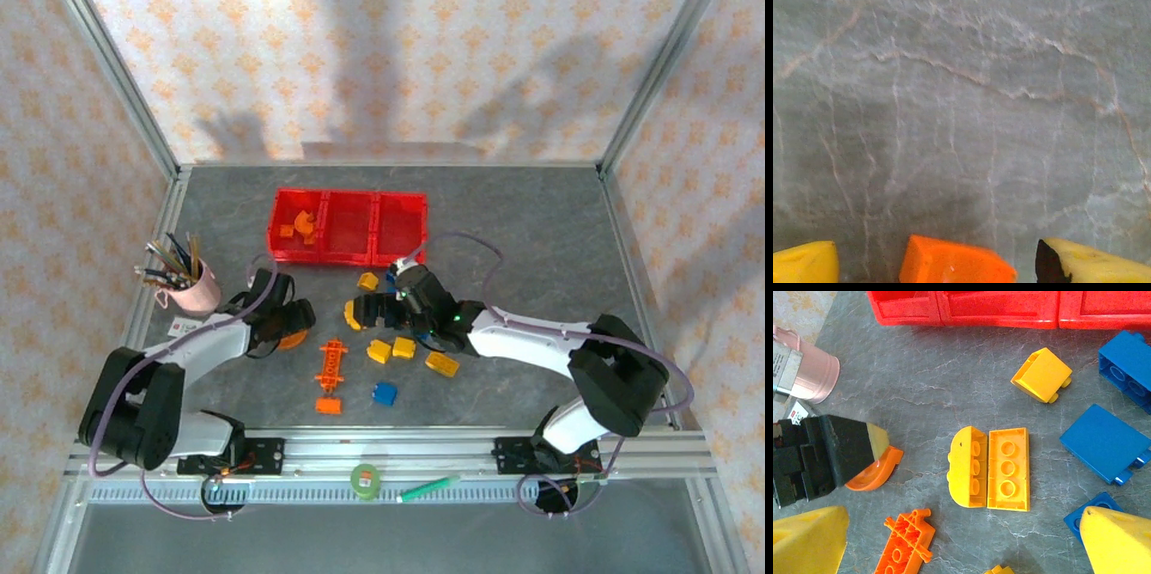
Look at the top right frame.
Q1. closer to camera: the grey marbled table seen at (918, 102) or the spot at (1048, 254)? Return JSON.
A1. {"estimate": "spot at (1048, 254)"}

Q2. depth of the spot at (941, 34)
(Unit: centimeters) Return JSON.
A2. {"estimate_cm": 11.2}

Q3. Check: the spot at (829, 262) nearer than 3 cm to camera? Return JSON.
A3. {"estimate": false}

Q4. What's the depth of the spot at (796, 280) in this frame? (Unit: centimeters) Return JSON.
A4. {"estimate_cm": 6.8}

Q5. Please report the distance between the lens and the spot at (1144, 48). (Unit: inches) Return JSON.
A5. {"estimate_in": 5.7}

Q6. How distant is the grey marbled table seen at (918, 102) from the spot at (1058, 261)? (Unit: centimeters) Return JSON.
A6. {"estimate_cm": 6.3}

